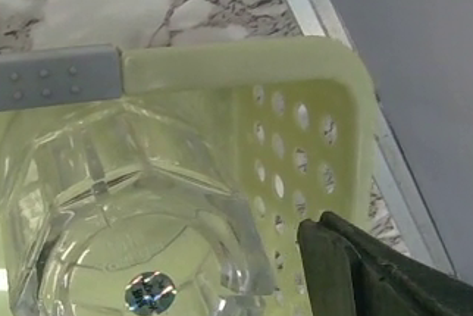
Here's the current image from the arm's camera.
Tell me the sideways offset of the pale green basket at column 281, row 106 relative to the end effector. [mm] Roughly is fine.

43 mm to the right

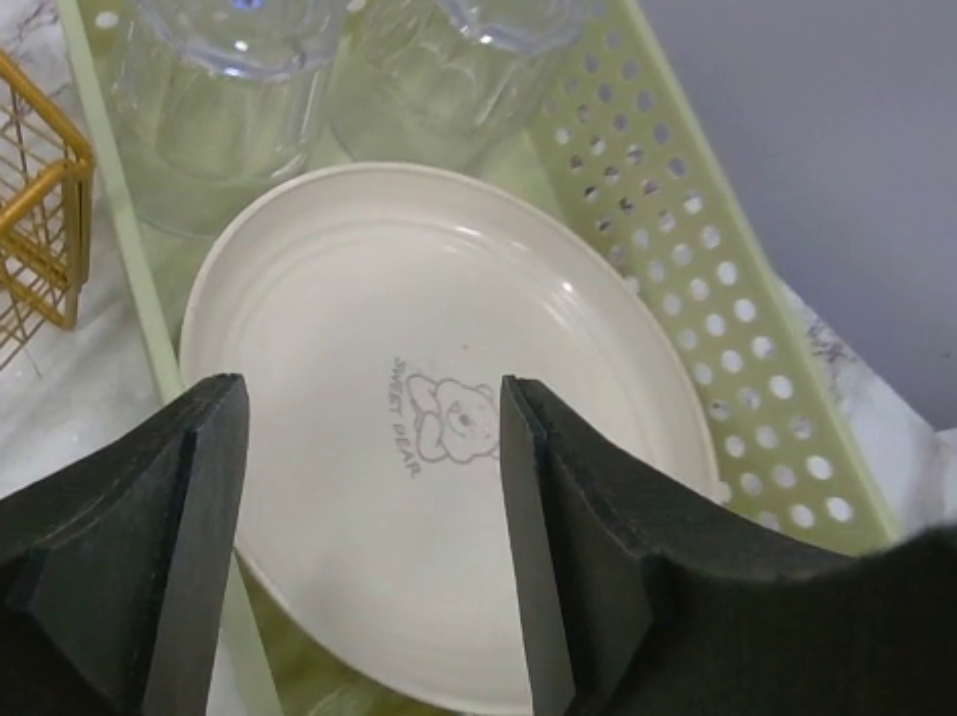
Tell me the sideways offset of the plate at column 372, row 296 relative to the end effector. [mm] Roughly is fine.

7 mm to the left

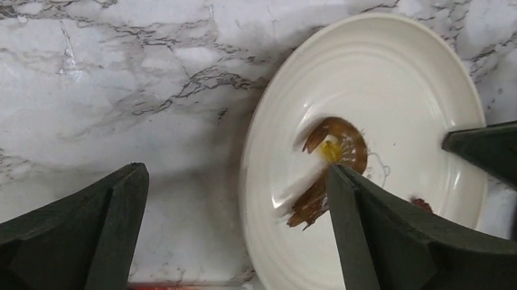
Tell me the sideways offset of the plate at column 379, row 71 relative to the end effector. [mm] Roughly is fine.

92 mm to the right

